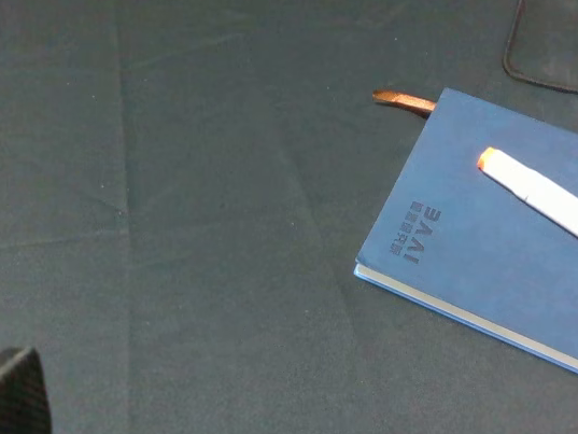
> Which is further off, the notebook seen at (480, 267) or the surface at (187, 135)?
surface at (187, 135)
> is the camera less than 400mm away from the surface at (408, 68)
No
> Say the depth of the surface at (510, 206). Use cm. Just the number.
39.5
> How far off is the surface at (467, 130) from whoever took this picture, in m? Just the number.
0.428
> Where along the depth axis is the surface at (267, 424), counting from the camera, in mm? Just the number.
345
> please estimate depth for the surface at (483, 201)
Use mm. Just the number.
397
